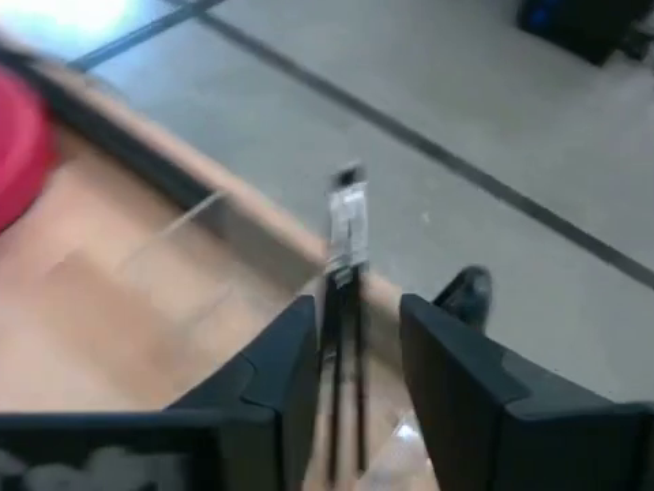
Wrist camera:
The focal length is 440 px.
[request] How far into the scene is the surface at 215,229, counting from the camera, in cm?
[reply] Approximately 25.2 cm.
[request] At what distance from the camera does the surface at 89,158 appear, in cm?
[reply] The surface at 89,158 sits about 27.9 cm away.
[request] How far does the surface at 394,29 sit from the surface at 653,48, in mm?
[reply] Approximately 1312 mm.
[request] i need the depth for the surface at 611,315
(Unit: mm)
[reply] It's 1281 mm away.
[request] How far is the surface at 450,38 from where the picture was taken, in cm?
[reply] 193.8 cm.
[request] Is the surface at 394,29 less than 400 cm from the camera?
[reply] yes
